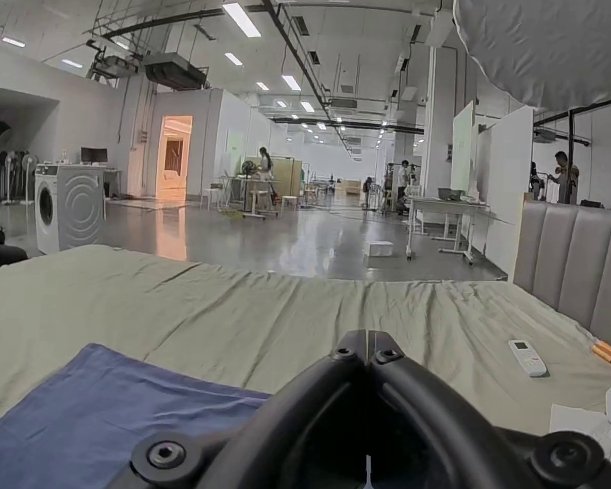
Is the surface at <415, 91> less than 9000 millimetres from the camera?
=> Yes.
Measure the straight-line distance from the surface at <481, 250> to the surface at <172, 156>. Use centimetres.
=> Estimated: 763.8 centimetres.
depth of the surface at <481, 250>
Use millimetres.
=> The camera is 3258 millimetres from the surface at <481, 250>.
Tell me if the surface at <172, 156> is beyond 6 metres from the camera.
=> Yes.
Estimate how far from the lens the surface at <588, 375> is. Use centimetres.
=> 37.6 centimetres or so.
